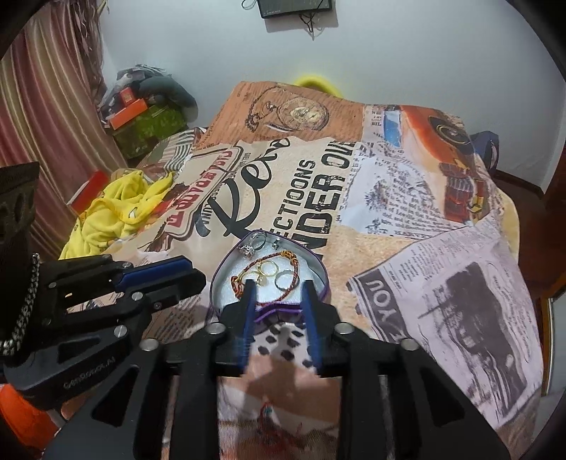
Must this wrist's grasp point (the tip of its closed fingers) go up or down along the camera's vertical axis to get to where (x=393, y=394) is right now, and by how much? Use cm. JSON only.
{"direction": "down", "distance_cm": 2.1}

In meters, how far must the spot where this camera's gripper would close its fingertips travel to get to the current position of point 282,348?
0.07

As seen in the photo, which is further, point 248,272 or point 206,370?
point 248,272

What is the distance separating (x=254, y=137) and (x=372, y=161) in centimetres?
29.2

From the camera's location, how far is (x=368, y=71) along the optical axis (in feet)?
2.98

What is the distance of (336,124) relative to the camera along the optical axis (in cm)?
47.0

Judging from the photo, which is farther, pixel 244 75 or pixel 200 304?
pixel 244 75

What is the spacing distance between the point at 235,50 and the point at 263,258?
4.735 feet

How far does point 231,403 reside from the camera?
5.14 inches

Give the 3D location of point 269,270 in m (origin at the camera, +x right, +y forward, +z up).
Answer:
(-0.007, 0.201, -0.033)

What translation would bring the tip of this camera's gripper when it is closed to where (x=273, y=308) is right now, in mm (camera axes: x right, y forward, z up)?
(-3, 36, -22)

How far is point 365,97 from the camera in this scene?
1.05 meters

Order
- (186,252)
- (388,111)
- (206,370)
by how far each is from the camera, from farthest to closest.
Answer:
1. (388,111)
2. (186,252)
3. (206,370)

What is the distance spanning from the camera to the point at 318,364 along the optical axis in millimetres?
67

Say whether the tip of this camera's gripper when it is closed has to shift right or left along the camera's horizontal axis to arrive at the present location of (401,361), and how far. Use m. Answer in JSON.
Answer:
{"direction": "right", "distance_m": 0.043}

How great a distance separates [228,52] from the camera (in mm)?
1020

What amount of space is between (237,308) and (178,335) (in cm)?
11.2

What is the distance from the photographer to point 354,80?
0.99 metres

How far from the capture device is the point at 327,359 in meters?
0.07

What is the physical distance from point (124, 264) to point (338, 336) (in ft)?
0.46

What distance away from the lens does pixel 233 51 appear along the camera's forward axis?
1011 mm

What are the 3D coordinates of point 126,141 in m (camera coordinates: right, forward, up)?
(-1.129, 1.250, 0.700)

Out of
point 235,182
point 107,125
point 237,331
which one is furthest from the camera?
point 107,125

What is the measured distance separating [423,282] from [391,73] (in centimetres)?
129.4

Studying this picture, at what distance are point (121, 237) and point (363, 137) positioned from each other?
0.66 m

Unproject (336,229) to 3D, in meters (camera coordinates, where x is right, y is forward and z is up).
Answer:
(0.066, 0.232, 0.005)

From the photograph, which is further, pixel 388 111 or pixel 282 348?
pixel 388 111
